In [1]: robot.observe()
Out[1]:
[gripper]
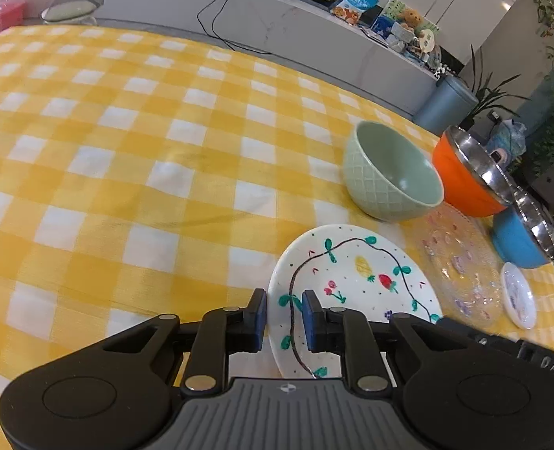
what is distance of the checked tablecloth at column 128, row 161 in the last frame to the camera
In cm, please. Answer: roughly 18.8 centimeters
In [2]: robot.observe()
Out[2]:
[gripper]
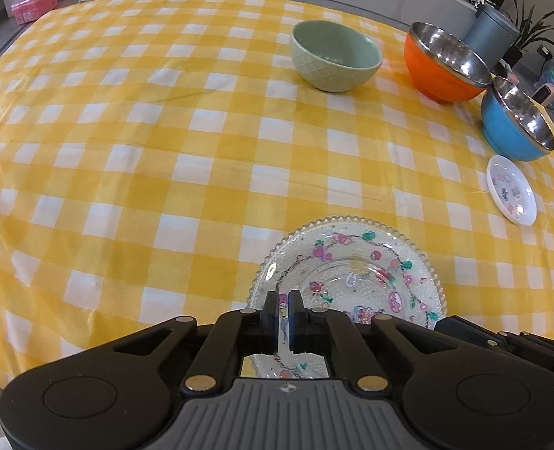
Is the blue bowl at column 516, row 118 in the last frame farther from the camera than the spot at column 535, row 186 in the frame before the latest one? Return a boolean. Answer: false
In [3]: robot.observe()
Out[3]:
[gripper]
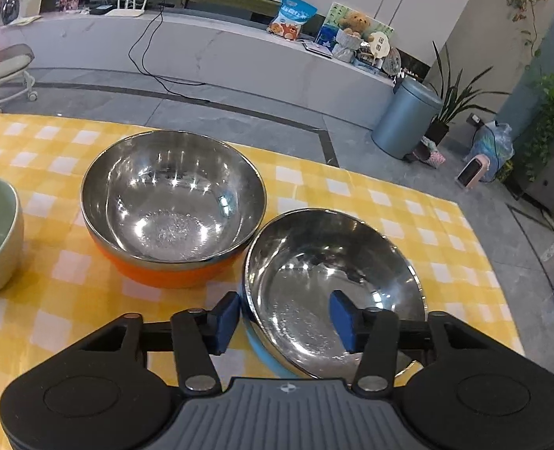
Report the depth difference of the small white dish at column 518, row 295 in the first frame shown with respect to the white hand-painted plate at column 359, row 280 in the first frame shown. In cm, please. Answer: roughly 10.2 centimeters
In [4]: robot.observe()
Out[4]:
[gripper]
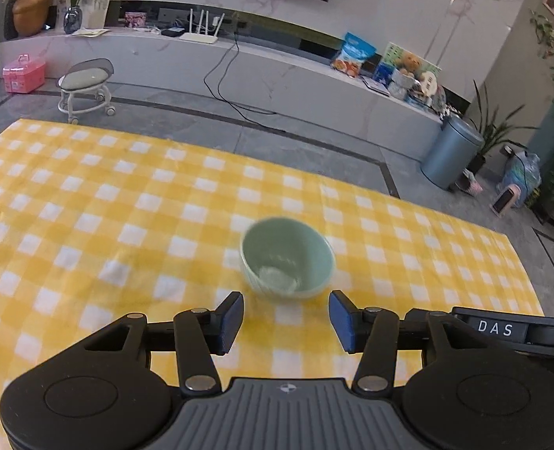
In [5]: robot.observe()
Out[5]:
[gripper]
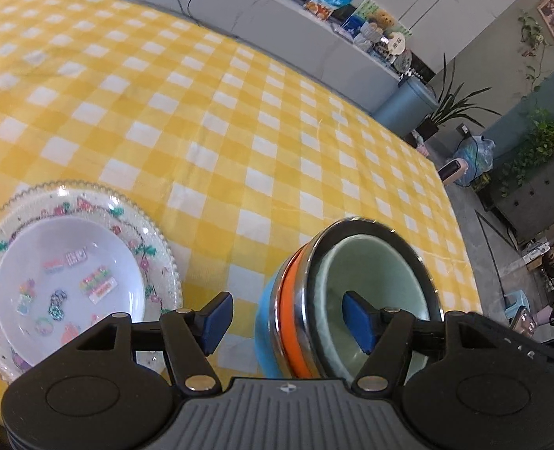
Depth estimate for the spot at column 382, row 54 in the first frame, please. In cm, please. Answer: roughly 132.1 centimeters
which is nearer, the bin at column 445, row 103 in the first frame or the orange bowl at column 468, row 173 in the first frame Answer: the orange bowl
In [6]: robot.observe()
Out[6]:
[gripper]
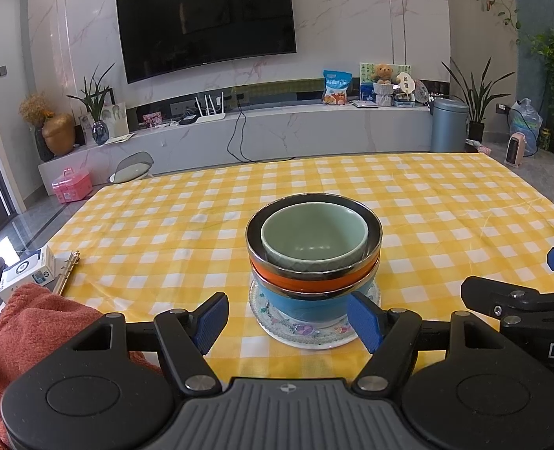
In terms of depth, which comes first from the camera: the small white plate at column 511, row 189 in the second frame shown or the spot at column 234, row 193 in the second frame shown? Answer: the spot at column 234, row 193 in the second frame shown
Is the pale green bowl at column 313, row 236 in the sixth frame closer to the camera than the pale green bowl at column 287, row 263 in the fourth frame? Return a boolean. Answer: true
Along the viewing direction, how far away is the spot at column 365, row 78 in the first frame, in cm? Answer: roughly 145.7 centimeters
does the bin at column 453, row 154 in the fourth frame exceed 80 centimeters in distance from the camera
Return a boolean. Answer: true
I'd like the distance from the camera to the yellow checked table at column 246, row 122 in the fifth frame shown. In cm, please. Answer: roughly 33.7 centimeters
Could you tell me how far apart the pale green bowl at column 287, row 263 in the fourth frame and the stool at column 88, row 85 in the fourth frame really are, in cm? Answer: roughly 127.7 centimeters
